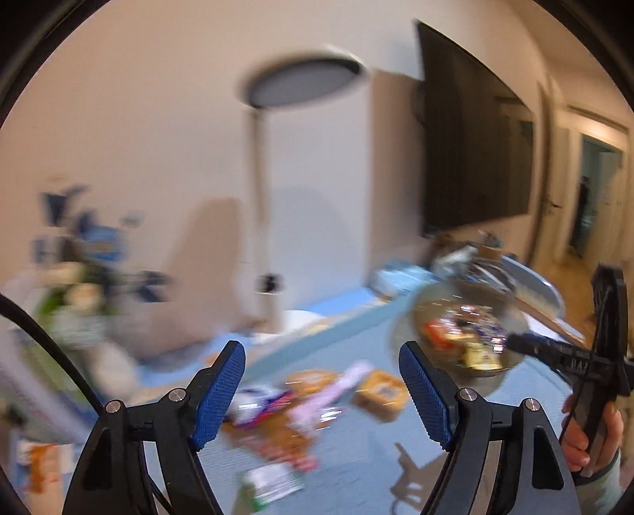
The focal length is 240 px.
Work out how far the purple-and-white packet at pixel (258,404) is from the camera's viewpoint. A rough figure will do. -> 28 cm
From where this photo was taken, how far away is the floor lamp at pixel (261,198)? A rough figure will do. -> 37 cm
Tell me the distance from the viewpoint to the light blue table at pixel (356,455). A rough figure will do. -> 28 cm
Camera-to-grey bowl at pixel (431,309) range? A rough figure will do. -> 45 cm
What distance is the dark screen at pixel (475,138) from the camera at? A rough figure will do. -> 48 cm
